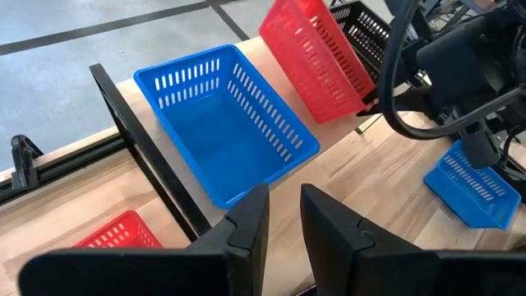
- How far forward, along the gripper's axis, is the tilted red basket @ <316, 57> from the tips of the jaws?
- About 218 millimetres
- Please estimate how far the black basket @ <366, 24> lies ahead of the gripper tips along its pointing axis.
- About 370 millimetres
- how far till the fingertips are even with the blue basket @ <226, 131>
- About 195 millimetres
- Give the horizontal offset in the image from the fingertips to the black basket @ <366, 24>.
- Right 152 millimetres
